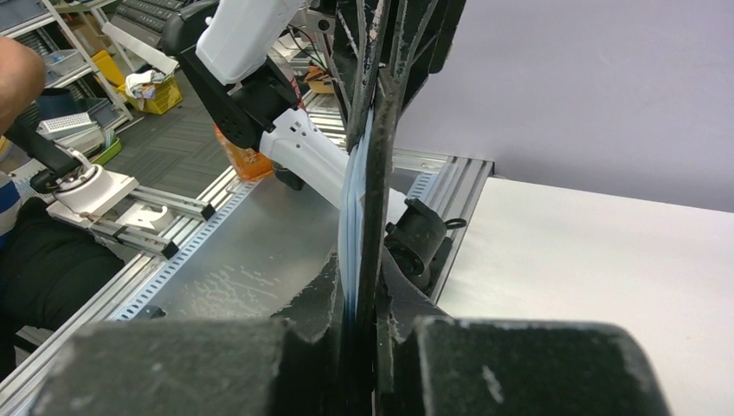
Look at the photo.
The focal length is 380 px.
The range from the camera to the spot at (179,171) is 2.444 m.
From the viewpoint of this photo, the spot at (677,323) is 0.452 m away.
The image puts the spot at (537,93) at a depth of 0.597 m.
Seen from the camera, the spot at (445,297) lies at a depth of 0.543 m.
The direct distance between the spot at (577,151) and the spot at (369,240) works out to 0.653 m.
